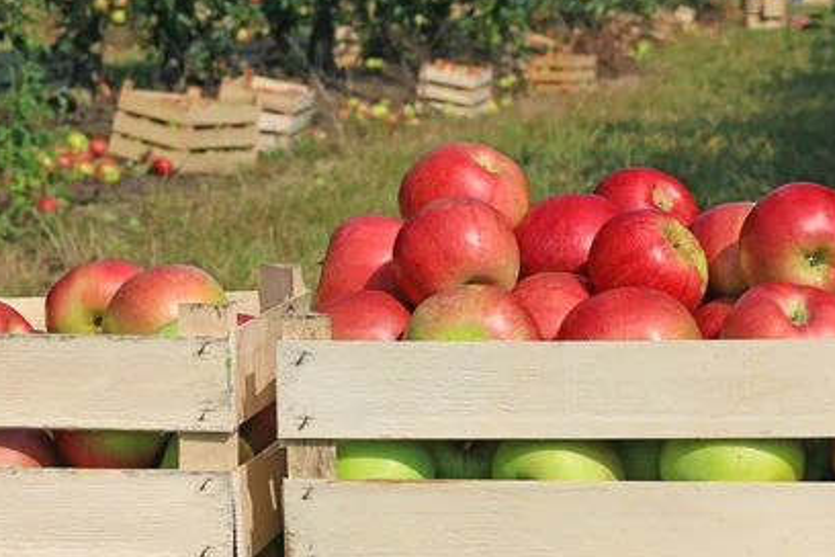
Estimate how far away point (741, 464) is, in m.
2.24
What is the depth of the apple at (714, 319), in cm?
263.8
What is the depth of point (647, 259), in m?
2.64
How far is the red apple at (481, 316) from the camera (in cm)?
242.6
